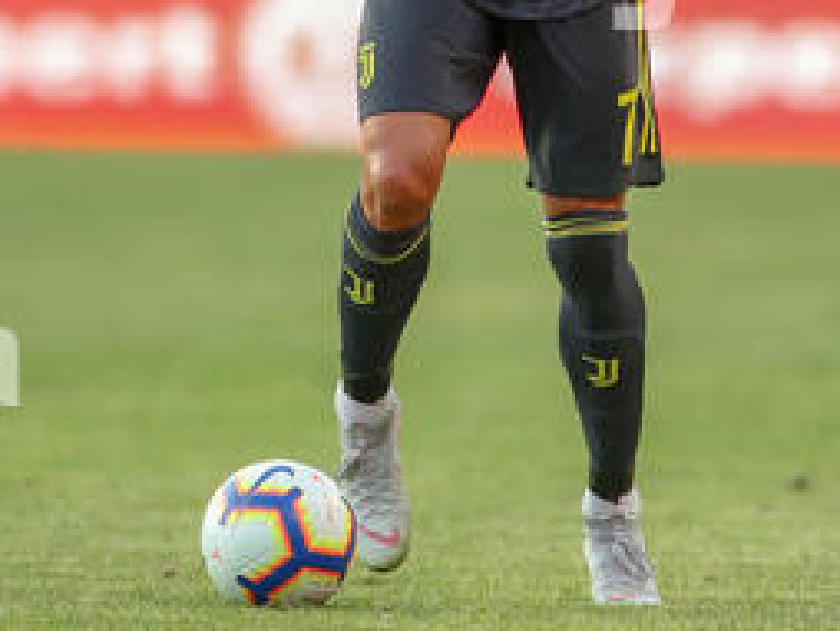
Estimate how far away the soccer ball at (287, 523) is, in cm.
1242.2
